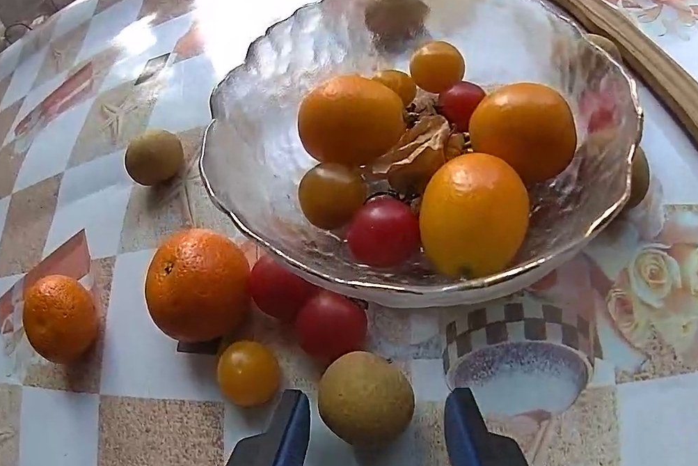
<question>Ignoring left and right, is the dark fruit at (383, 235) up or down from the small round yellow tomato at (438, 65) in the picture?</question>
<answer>down</answer>
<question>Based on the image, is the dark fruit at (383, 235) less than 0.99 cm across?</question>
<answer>no</answer>
